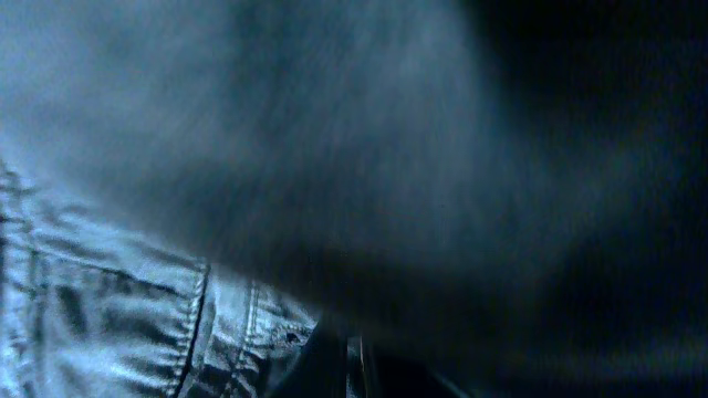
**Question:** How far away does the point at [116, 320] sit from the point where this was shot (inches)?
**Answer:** 4.7 inches

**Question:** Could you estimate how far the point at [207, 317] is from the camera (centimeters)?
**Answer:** 11.2 centimeters

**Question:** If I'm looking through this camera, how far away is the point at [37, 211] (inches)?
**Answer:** 4.6 inches

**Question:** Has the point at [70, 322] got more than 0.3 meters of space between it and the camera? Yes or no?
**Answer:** no

